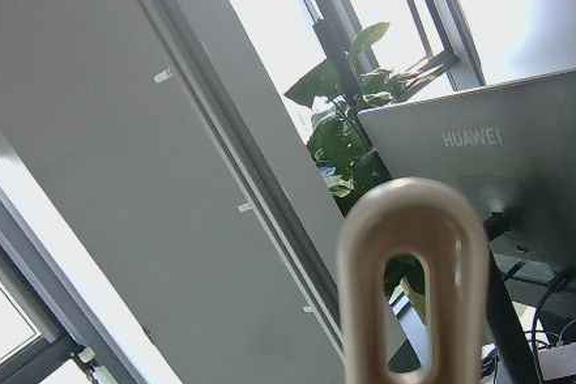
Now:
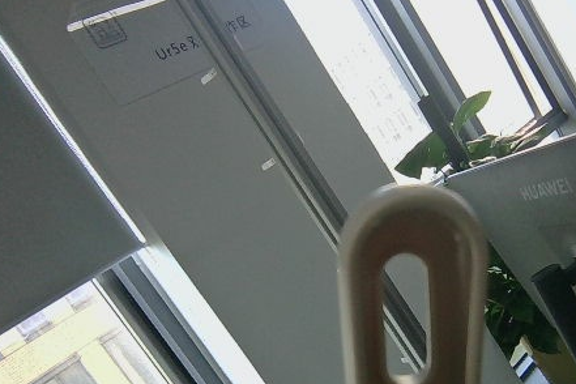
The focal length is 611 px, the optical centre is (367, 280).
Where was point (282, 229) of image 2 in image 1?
[160, 150]
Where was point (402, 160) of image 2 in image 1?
[294, 85]
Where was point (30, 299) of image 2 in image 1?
out of view
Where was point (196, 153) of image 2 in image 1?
[59, 53]
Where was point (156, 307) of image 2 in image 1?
[6, 228]
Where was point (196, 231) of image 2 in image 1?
[58, 145]
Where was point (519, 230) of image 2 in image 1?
[433, 177]
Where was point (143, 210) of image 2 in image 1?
out of view
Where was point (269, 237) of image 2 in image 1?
[144, 157]
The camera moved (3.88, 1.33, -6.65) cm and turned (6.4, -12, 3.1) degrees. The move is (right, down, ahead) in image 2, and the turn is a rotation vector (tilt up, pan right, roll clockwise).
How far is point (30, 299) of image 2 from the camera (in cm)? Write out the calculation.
Same point in image 1: out of view, so can't triangulate
Depth by eye ~ 158.1 cm
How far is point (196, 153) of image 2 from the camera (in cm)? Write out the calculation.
Same point in image 1: (59, 53)
Lens distortion: small
Corrected for the turn = (59, 53) rotated by (-6.4, 12, -3.1) degrees = (204, 154)
Disparity in x = 204 - 196 = 8 px, too small to triangulate
Depth by eye ~ 180.9 cm
